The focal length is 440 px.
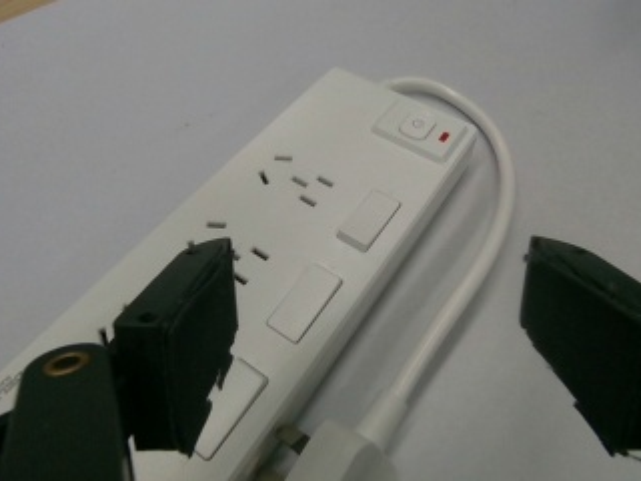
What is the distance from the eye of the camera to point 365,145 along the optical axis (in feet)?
0.654

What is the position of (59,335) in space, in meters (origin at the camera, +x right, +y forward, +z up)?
(-0.091, 0.153, -0.033)

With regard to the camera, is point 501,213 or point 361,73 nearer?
point 501,213

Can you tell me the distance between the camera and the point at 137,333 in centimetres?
6.7

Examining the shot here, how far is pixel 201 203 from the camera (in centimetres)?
18.3

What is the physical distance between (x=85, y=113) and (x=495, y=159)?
0.755ft

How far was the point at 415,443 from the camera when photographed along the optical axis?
0.505ft

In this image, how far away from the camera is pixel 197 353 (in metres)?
0.077

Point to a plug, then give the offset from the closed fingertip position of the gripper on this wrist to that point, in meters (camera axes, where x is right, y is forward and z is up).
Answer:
(339, 453), offset (-0.007, 0.009, -0.053)

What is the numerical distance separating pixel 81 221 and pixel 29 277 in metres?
0.033

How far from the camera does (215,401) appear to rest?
0.140m

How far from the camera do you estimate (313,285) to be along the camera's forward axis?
161mm

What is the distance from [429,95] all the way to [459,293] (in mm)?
143

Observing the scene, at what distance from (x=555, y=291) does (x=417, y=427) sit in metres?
0.093

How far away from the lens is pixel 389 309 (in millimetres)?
182

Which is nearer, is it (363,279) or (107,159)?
(363,279)

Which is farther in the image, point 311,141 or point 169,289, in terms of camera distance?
point 311,141

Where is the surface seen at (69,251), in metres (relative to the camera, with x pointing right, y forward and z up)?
(-0.115, 0.201, -0.005)
